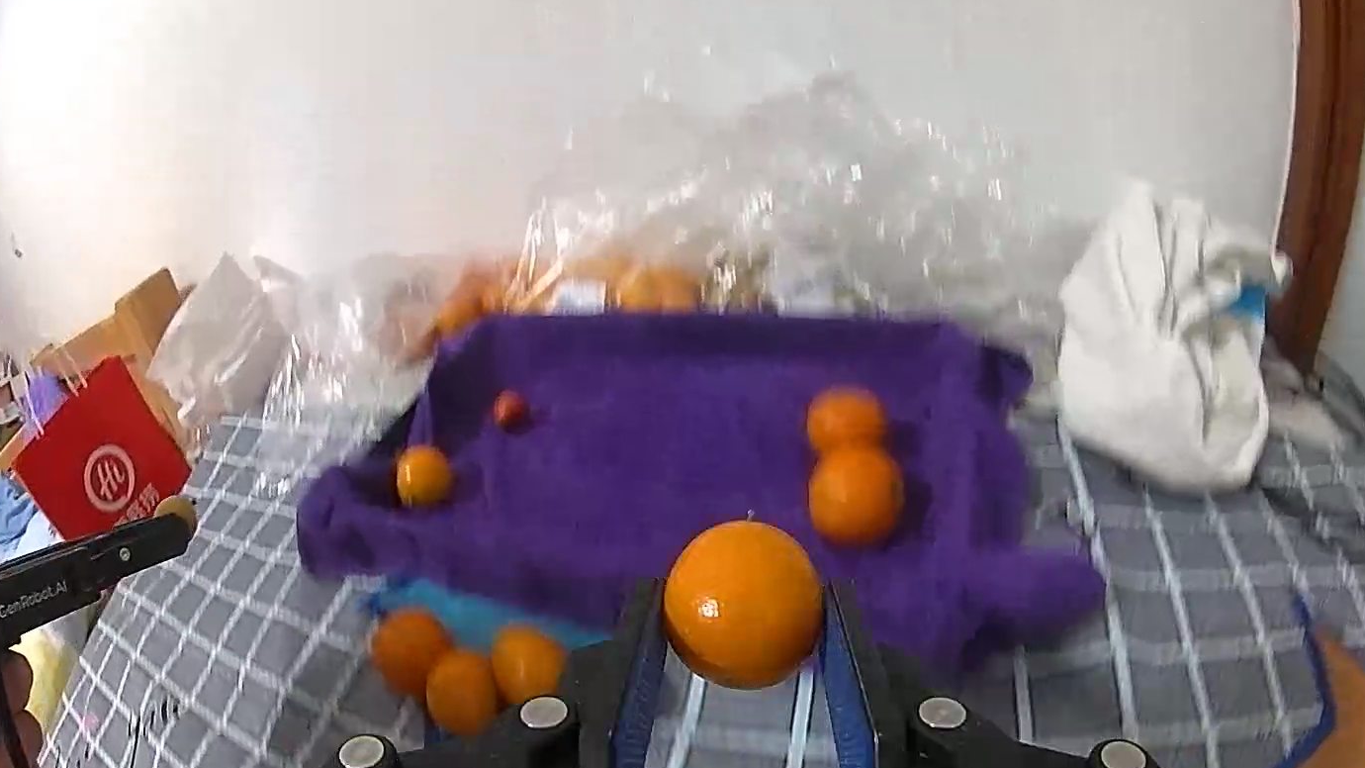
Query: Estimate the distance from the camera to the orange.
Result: About 10.2 cm from the camera.
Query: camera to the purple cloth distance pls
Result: That's 32.4 cm.
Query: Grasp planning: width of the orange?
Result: roughly 2.9 cm
